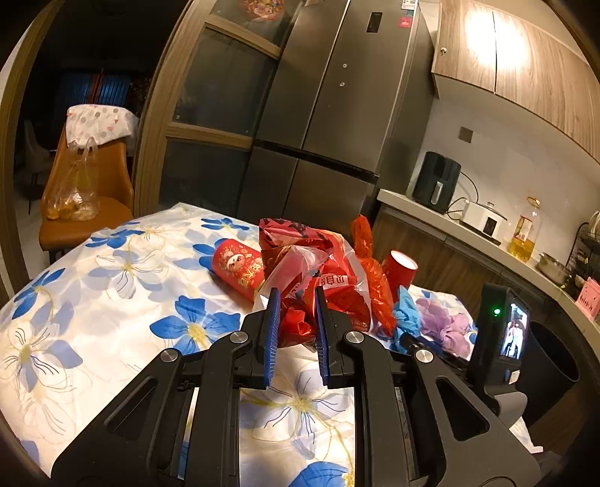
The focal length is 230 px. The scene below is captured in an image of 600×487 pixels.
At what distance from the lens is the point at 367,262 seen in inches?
10.95

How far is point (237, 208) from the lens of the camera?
1.298 m

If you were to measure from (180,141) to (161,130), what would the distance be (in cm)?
12.5

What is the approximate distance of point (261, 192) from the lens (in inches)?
45.80

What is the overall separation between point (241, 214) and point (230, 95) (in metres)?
0.684

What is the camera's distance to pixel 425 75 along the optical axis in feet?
2.669

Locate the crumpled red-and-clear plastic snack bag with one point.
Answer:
(347,267)

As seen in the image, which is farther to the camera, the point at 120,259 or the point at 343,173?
the point at 343,173

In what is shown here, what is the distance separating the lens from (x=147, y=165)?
829mm

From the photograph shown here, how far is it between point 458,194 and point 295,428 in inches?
57.56

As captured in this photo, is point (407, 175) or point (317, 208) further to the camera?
point (407, 175)

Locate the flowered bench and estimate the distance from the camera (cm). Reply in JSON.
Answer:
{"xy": [113, 300], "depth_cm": 17.4}

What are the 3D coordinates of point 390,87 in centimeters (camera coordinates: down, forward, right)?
(-58.8, 68.9, 36.1)

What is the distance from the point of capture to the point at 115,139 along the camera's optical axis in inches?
29.62

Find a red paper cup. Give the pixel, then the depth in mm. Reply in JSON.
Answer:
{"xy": [238, 268], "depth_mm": 254}

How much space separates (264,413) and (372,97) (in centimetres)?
97.6

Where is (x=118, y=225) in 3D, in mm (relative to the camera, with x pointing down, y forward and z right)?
(-50, 669, -675)

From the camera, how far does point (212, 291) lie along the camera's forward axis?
260mm

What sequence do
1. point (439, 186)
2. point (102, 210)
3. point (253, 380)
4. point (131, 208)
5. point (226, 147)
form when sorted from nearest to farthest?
point (253, 380)
point (102, 210)
point (131, 208)
point (439, 186)
point (226, 147)

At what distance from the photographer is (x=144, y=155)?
79.4 centimetres
